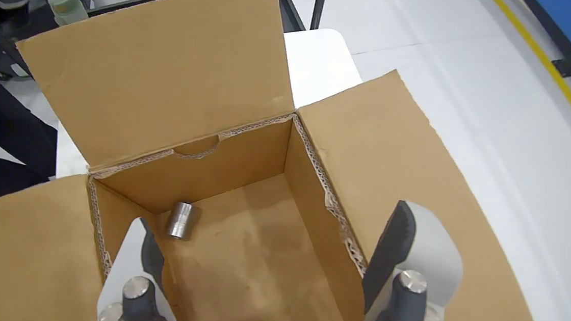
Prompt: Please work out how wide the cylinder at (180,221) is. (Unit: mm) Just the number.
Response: 37

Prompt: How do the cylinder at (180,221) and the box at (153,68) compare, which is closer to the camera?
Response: box

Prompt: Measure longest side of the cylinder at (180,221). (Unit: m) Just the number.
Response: 0.054

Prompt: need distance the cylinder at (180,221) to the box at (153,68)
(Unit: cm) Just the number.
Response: 21.0

